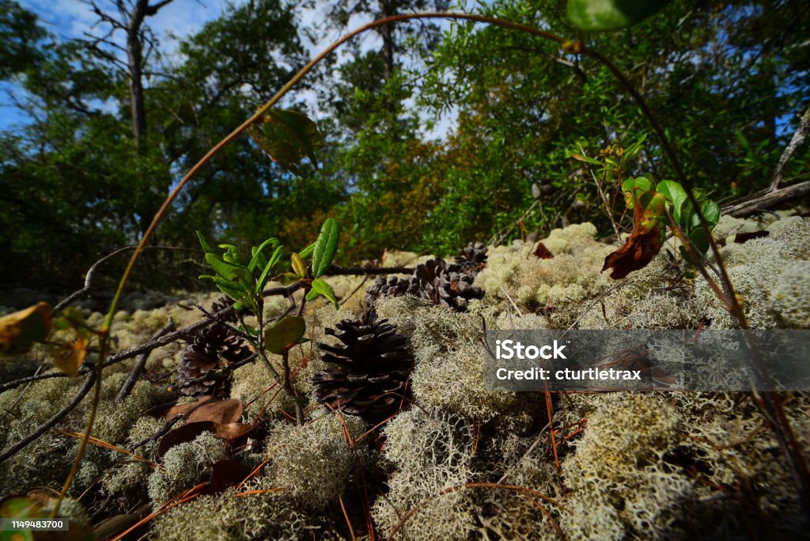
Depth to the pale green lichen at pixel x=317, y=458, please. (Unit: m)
0.259 metres.
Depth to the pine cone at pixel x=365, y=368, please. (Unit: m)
0.334 metres.
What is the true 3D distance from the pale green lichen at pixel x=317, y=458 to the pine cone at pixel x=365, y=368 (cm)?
8.6 centimetres.
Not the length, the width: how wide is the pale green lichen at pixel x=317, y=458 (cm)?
6.4 centimetres.
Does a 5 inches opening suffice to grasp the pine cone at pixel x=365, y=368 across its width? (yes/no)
Yes.
